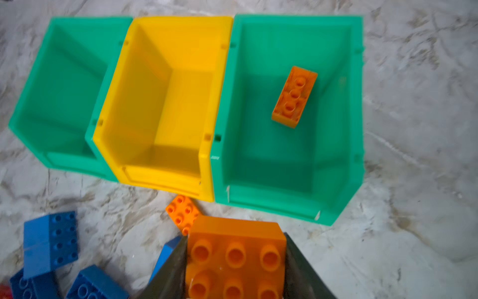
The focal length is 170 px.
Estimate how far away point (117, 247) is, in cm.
22.5
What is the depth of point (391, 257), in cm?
17.7
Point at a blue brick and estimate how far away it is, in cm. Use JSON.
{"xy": [50, 238], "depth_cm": 21.0}
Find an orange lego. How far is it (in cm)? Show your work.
Location: (287, 111)
Opposite edges: (282, 124), (305, 69)
Apparent size = √((305 - 282)² + (124 - 69)²) = 60 px
Real size ≈ 6.9 cm
Depth = focal length × real size / apparent size = 170 × 6.9 / 60 = 19.6 cm
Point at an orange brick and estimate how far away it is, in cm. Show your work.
Location: (183, 212)
Opposite edges: (174, 221), (194, 205)
Apparent size = √((194 - 174)² + (221 - 205)²) = 26 px
Real size ≈ 3.1 cm
Depth = focal length × real size / apparent size = 170 × 3.1 / 26 = 20.3 cm
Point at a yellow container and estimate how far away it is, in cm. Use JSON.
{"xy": [156, 122], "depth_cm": 24.3}
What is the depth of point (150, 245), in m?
0.22
